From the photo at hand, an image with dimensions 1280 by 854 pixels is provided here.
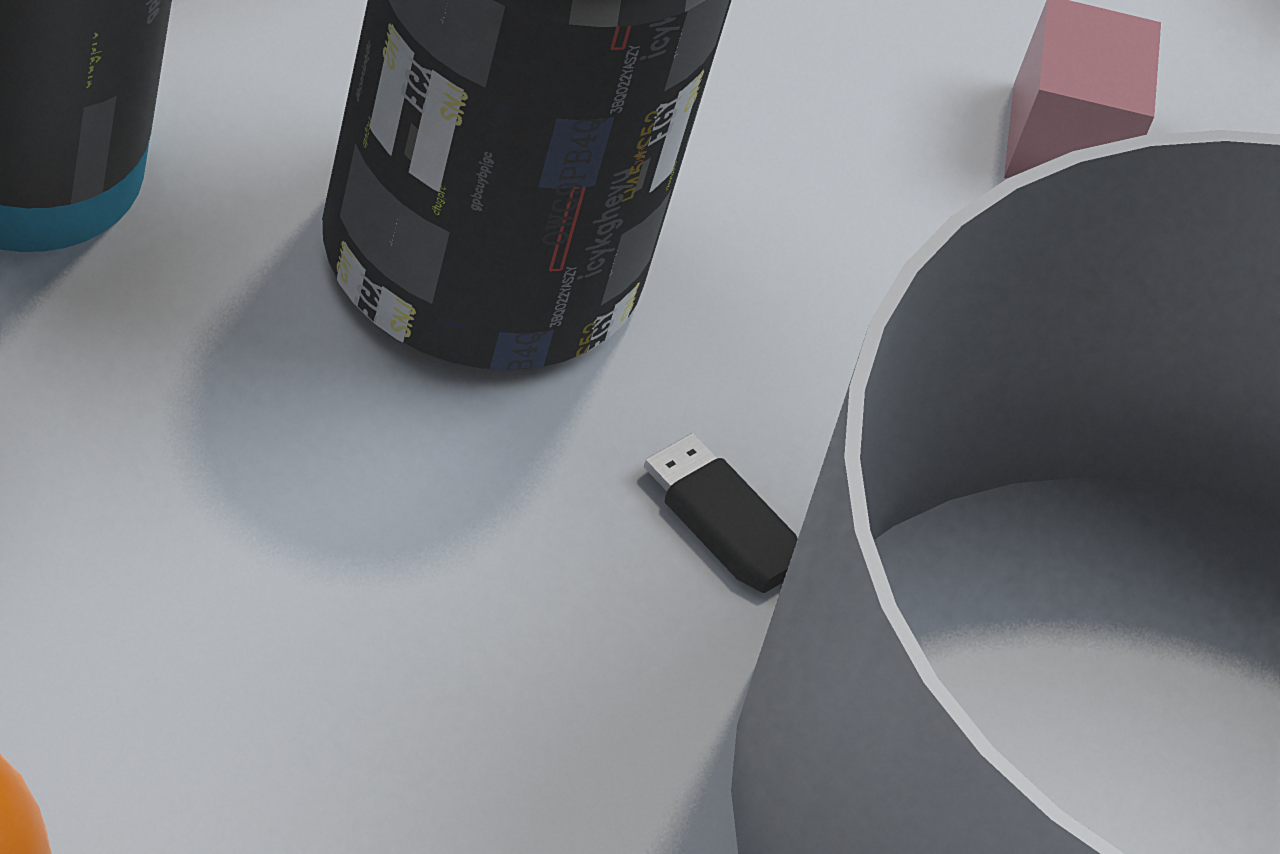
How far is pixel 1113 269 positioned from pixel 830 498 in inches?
4.63

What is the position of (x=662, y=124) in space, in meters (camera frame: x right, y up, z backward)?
(0.005, 0.064, -0.873)

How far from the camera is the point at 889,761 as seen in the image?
77.4 cm

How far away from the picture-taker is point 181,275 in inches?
36.50

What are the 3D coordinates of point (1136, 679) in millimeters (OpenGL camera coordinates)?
(108, -55, -904)

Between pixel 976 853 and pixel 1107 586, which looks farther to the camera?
pixel 1107 586

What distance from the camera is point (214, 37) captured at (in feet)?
3.19

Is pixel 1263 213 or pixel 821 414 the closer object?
pixel 1263 213

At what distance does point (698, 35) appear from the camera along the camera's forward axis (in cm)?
85.5

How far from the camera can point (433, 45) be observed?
2.800ft

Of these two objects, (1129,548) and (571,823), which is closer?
(571,823)

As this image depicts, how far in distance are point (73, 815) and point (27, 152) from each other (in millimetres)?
152

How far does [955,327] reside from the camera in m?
0.86

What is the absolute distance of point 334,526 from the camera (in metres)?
0.89

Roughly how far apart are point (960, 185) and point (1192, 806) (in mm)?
179

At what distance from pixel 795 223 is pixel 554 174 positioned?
117 mm

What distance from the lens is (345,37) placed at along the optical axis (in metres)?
0.98
